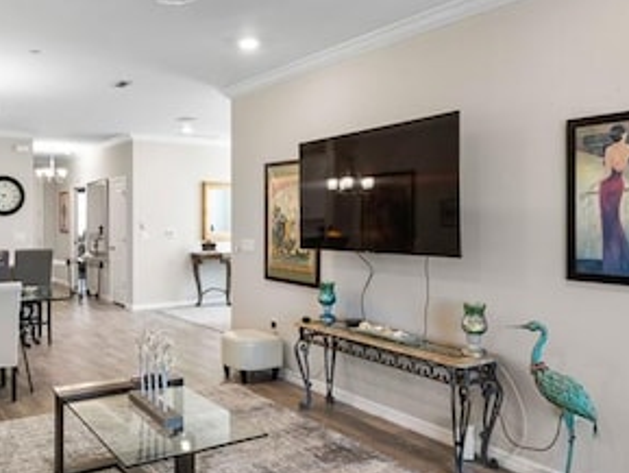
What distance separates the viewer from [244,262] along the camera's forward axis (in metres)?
5.82

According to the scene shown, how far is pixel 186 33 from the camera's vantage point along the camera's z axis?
163 inches

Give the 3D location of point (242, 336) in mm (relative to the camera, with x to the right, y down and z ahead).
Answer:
(-646, 859, 5213)

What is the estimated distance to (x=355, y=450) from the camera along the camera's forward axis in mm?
3828

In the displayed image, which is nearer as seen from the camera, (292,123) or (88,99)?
(292,123)

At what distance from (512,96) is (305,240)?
166cm

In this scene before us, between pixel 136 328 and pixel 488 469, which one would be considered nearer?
pixel 488 469

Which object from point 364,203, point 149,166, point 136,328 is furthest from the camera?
point 149,166

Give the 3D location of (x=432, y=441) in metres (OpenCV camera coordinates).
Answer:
(0.70, 1.30, 4.04)

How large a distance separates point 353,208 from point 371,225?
0.64ft

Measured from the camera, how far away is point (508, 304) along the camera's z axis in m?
3.68

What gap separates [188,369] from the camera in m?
5.67

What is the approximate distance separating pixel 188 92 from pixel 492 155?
3.44m

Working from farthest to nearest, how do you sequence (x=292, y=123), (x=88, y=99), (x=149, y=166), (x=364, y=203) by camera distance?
(x=149, y=166) > (x=88, y=99) > (x=292, y=123) > (x=364, y=203)

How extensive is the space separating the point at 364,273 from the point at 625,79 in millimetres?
2077

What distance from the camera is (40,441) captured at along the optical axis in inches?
144

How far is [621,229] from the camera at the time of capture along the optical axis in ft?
10.4

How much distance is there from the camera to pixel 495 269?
374 cm

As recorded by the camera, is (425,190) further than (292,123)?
No

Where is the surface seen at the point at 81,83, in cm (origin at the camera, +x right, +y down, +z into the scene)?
(-219, -142, 546)

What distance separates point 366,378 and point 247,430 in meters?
1.76

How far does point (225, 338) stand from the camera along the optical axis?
5.30 m

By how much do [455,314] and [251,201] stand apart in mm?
2426
